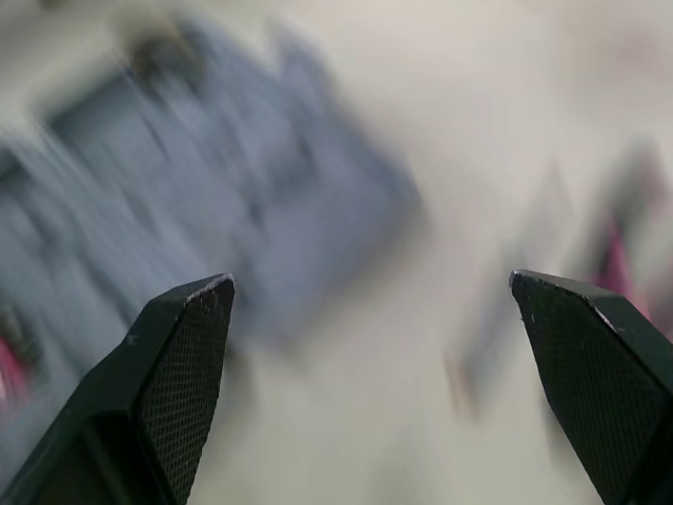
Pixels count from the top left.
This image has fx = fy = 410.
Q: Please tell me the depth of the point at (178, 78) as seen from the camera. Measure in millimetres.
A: Estimated at 251 mm.
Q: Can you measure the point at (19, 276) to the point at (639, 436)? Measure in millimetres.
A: About 255 mm.
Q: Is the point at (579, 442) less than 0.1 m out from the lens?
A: Yes.
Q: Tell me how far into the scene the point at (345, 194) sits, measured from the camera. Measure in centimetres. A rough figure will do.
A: Somewhere near 22 cm.
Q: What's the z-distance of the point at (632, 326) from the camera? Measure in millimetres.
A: Its depth is about 65 mm.
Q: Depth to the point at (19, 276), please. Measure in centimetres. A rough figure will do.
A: 21 cm.
